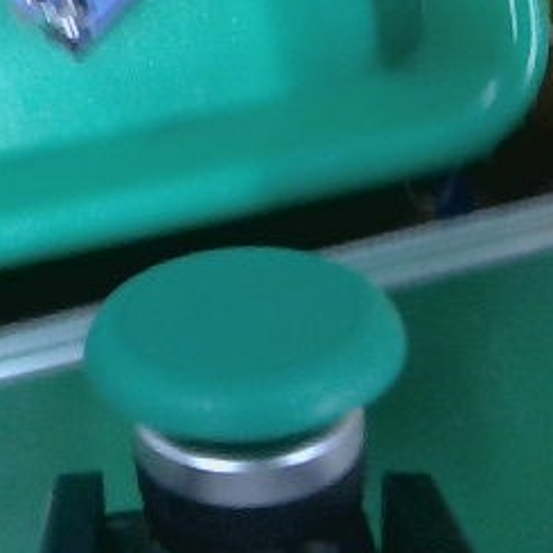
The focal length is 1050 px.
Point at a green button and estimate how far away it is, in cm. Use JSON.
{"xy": [233, 344], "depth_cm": 13.3}
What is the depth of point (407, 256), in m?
0.204
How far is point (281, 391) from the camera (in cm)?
12.3
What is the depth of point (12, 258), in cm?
23.9
